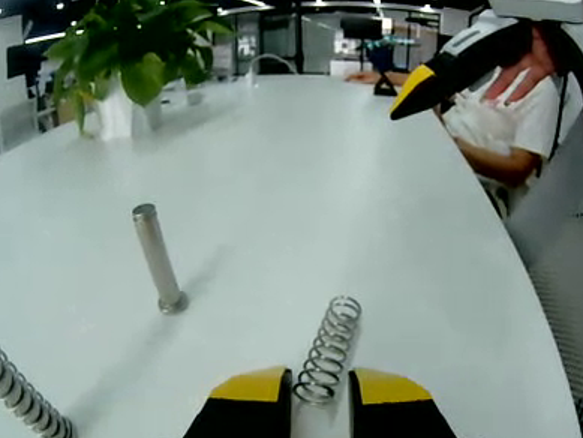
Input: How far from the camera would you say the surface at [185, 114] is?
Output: about 67.0 centimetres
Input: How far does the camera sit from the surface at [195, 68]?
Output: about 53.6 centimetres
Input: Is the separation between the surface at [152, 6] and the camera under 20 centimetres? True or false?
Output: false
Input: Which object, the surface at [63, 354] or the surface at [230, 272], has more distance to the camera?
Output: the surface at [230, 272]
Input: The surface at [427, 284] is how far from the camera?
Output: about 16.6 centimetres
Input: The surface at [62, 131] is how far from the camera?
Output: about 76.4 centimetres
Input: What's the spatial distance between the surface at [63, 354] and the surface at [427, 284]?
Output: about 20.5 centimetres
